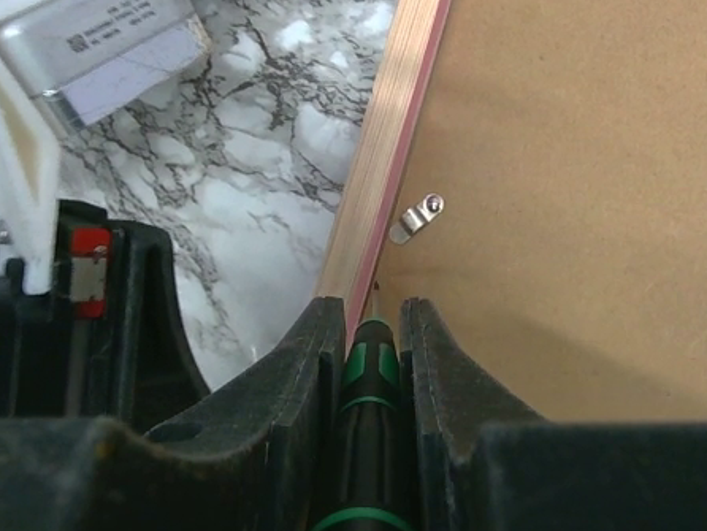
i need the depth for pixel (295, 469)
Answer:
The depth is 71 mm.
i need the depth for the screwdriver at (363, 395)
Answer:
The depth is 111 mm.
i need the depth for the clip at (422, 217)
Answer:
The depth is 216 mm.
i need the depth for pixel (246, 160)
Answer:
The depth is 256 mm.
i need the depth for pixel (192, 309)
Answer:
The depth is 267 mm.
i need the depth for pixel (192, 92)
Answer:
The depth is 267 mm.
